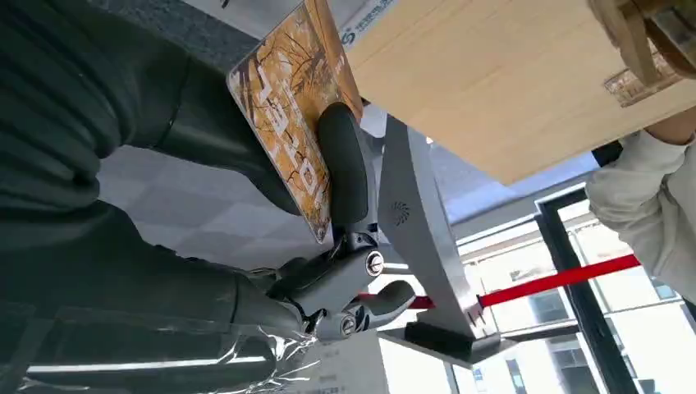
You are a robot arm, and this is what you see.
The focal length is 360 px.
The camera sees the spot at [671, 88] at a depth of 0.39 m.
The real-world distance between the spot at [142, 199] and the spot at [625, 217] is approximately 2.14 m.
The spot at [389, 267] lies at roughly 3.67 m from the camera.
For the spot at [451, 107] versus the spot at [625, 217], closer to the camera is the spot at [451, 107].
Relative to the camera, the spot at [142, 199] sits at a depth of 1.97 m.
